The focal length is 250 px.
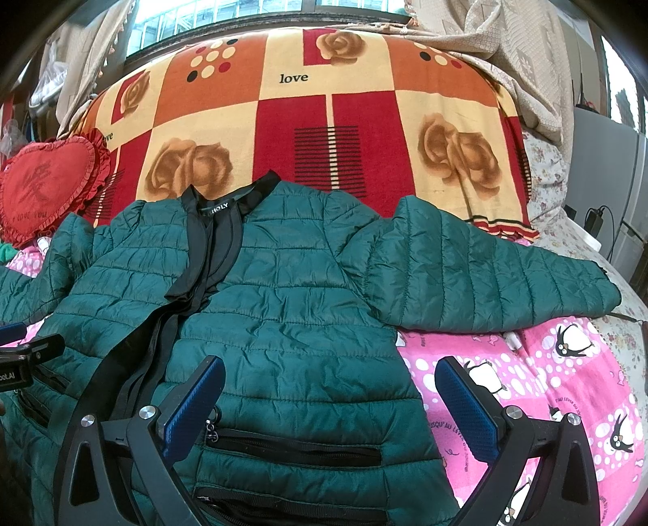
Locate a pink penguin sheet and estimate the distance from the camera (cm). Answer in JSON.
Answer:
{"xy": [526, 384], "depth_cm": 19.8}

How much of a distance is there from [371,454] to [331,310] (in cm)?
15.2

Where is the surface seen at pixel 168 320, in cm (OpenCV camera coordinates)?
(-14.9, 3.2, 20.3)

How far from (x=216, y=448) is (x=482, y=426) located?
14.6 centimetres

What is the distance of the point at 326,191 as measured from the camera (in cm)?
39.5

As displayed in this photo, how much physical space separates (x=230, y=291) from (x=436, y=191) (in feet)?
1.209

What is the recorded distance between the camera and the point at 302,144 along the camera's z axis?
0.385 m

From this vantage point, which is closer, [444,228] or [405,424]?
[405,424]

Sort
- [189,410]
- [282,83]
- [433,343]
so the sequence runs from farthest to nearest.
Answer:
[282,83]
[433,343]
[189,410]

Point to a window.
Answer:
(242,8)

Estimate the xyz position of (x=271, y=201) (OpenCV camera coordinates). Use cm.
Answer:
(-8.0, -12.5, 34.5)

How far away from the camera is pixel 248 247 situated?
306 mm

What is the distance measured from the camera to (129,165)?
15.45 inches

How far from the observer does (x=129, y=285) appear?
0.823 feet

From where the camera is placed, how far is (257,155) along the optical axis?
38.5 cm

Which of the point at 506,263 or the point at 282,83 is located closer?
the point at 506,263

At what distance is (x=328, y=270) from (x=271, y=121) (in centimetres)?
31.5

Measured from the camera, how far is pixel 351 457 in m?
0.129

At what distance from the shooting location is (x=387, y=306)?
255mm
